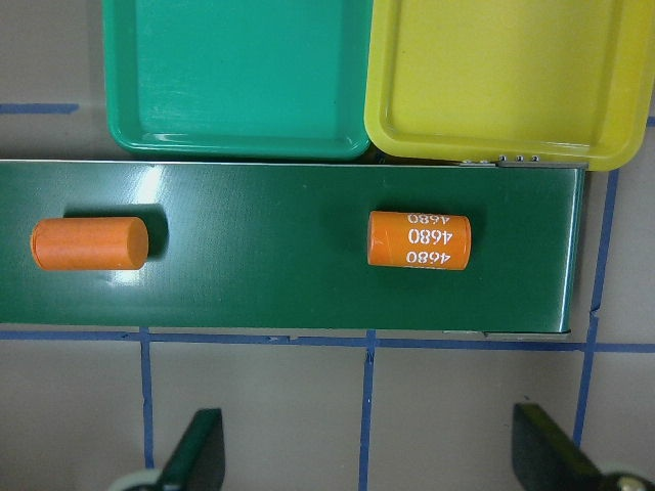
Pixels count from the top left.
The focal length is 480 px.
(1) If a scanner bar swept this photo starting at its right side, which would it pass over later, the plain orange cylinder seen at <107, 242> or the marked orange cylinder seen at <431, 240>?
Solution: the plain orange cylinder
(2) Viewing the camera frame correctly, on which side of the gripper is the plain orange cylinder seen at <107, 242>, left or right?
Solution: left
(3) In a right-to-left scan of the image, is the marked orange cylinder seen at <431, 240> met before or after the midpoint?
Solution: before
